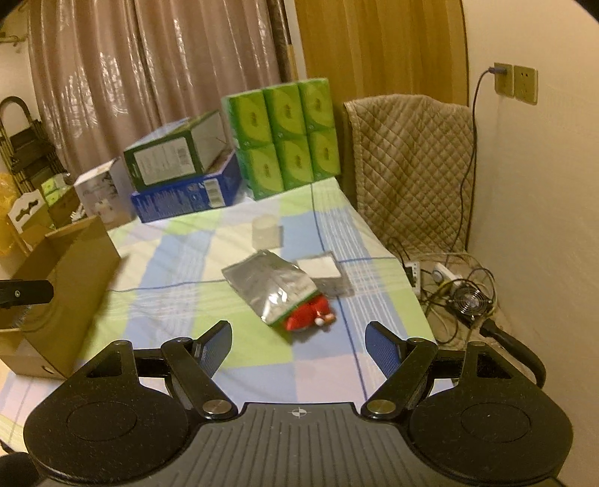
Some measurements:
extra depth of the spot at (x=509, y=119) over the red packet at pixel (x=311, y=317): 154 mm.
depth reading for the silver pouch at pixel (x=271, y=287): 358 mm.
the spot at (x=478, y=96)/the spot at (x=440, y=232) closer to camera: The spot at (x=478, y=96).
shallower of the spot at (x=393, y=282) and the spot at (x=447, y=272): The spot at (x=393, y=282).
